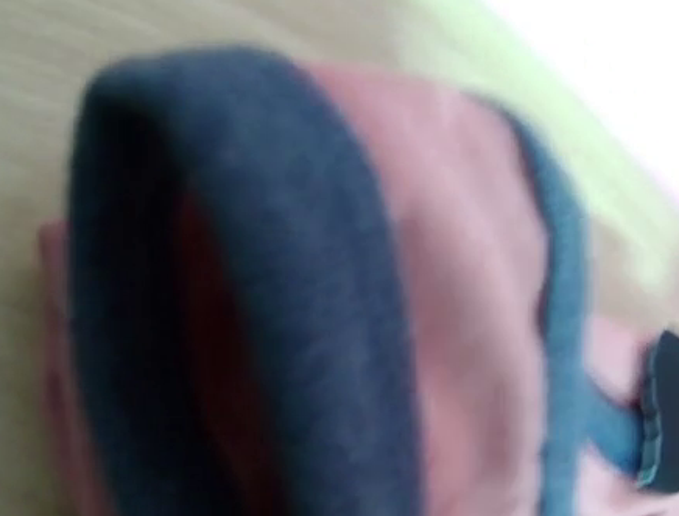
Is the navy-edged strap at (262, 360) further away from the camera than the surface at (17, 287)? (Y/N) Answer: N
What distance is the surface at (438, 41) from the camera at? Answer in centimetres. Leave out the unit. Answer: 13.4
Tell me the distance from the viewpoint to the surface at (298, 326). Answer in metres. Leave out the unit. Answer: 0.051
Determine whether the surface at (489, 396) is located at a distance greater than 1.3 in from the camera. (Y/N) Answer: Y
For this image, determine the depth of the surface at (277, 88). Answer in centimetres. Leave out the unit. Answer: 5.6
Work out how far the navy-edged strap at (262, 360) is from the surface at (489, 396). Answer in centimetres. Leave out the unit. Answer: 3.7
